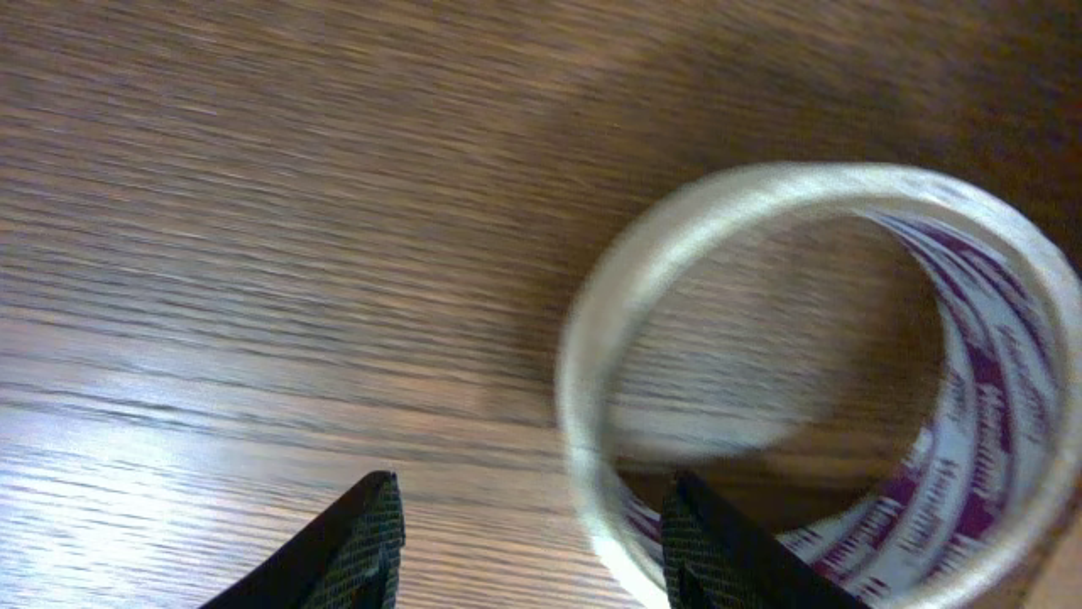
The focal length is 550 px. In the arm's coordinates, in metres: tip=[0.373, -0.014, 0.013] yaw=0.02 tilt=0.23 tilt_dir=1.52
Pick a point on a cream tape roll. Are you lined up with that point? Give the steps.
Cream tape roll: pixel (934, 538)
Spot straight below the gripper: (536, 440)
Error right in the image ~ 0.078 m
Error up in the image ~ -0.014 m
Image right, in the arm's axes = (cos(yaw), sin(yaw)) = (cos(0.02), sin(0.02)) = (1.000, 0.020)
Image up, in the arm's axes = (-sin(yaw), cos(yaw)) = (-0.020, 1.000)
Move = error right * image right + error up * image up = 0.078 * (1.000, 0.020) + (-0.014) * (-0.020, 1.000) = (0.078, -0.012) m
Goal = tip + move = (0.373, -0.014) + (0.078, -0.012) = (0.451, -0.026) m
Distance to move = sqrt(0.078**2 + (-0.012)**2) = 0.079 m
Lined up (within 0.02 m)? 0.079 >= 0.02, so no
